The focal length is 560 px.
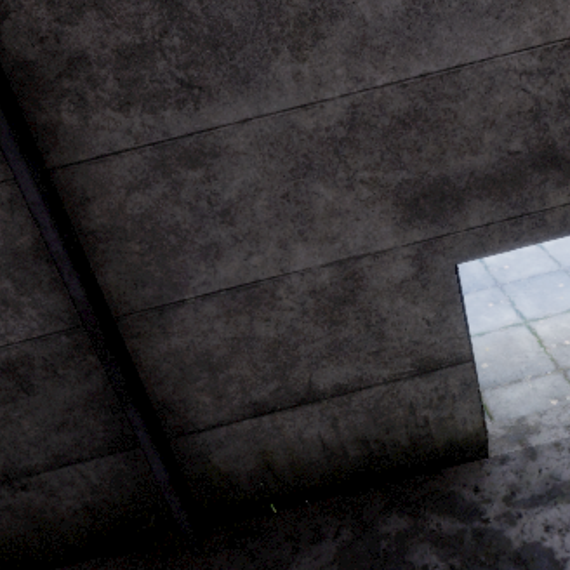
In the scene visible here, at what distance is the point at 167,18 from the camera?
3.70 meters

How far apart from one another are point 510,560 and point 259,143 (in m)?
3.95

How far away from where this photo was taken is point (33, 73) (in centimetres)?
391

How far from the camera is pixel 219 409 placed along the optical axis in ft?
17.6

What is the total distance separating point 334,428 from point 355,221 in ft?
6.89

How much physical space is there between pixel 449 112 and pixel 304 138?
3.70ft

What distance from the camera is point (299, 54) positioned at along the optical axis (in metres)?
3.81

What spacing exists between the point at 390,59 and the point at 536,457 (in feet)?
13.3

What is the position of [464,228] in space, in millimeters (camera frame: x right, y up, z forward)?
(1508, 479, 4492)

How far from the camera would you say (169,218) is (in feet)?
14.6

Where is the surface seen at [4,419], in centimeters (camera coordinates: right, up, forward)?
(-240, -110, 539)

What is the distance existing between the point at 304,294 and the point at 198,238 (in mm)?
1001

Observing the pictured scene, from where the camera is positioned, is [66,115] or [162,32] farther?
[66,115]

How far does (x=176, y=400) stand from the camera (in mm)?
5317

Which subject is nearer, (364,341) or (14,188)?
(14,188)

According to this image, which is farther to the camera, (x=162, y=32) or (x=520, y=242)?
(x=520, y=242)

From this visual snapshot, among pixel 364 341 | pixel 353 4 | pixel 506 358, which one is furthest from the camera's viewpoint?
pixel 506 358

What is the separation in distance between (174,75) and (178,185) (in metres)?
0.84

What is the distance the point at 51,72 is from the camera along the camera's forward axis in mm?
3900

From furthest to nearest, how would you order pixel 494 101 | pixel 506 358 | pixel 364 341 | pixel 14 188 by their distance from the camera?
pixel 506 358 → pixel 364 341 → pixel 14 188 → pixel 494 101

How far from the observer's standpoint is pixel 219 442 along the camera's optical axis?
18.2ft

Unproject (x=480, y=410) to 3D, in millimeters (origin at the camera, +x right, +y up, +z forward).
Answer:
(1886, -1163, 5426)

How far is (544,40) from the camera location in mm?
3732
